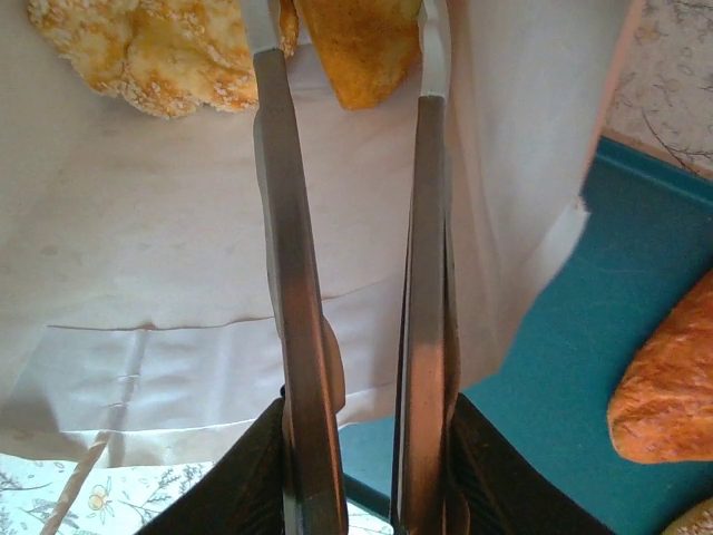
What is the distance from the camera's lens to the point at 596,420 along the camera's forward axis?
10.37 inches

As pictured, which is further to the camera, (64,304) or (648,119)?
(64,304)

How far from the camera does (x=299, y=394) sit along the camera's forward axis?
0.078 m

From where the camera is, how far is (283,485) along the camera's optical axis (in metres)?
0.080

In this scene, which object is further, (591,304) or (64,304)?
(64,304)

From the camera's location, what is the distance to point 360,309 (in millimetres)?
277

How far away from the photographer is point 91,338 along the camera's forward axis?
0.379 m

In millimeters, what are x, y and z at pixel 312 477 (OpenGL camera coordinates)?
(-8, -37, -77)

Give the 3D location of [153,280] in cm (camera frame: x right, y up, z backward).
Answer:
(-18.0, -0.8, -37.9)

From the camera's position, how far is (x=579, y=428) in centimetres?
26.4

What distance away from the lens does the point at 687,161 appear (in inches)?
10.67

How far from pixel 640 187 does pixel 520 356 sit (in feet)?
0.423

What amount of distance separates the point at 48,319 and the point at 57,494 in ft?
0.524

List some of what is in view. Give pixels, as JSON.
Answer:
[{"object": "golden roll", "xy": [357, 67]}, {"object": "sesame roll", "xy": [144, 55]}]

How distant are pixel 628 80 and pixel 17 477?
0.490 metres

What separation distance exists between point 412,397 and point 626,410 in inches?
8.72

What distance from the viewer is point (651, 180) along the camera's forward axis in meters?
0.268

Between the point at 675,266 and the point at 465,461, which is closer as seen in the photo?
the point at 465,461
